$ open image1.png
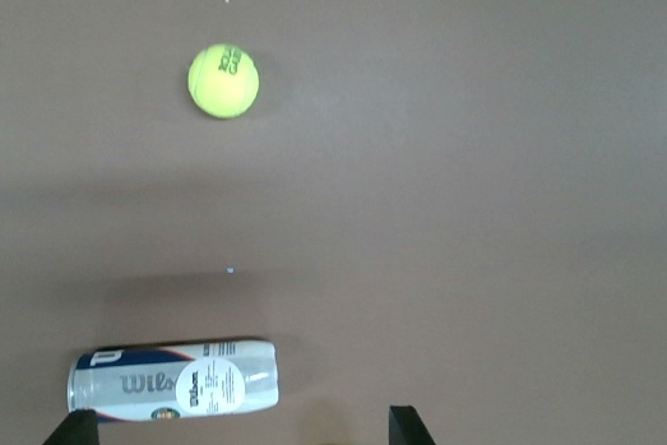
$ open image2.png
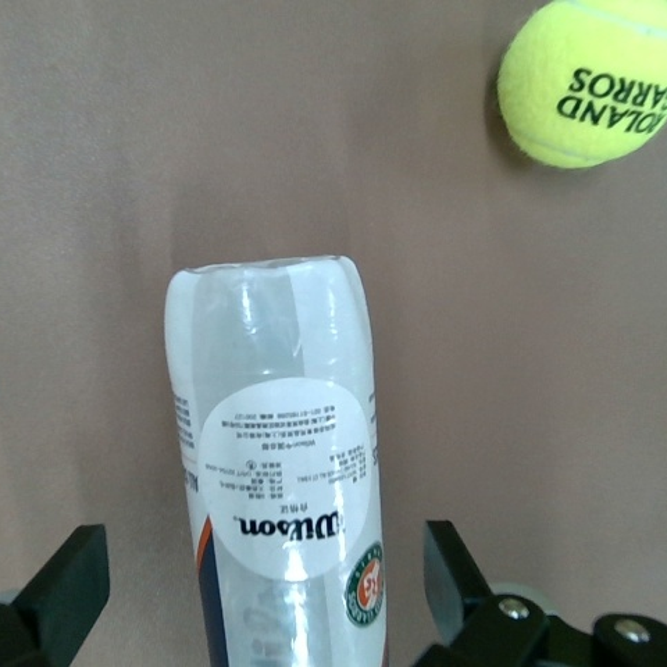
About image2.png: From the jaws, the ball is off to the right as seen in the photo.
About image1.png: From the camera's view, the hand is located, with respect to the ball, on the right.
